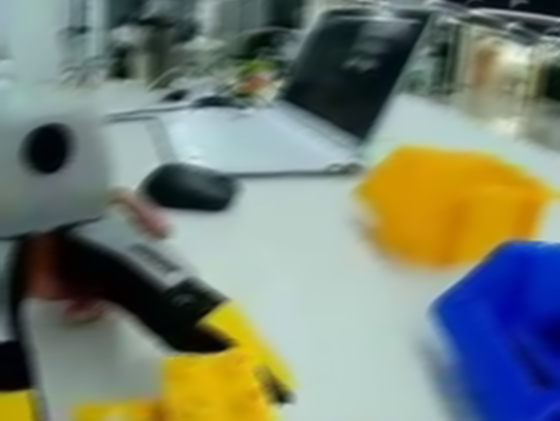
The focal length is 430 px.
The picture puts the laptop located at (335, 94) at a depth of 664 millimetres.
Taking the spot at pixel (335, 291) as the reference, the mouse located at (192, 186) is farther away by 97 millimetres.
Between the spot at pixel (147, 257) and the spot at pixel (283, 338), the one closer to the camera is the spot at pixel (147, 257).
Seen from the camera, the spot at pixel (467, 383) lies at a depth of 232 millimetres.
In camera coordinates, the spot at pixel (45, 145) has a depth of 157 millimetres.
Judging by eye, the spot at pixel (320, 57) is 748 millimetres from the camera.
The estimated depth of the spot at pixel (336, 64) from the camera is 689 millimetres.
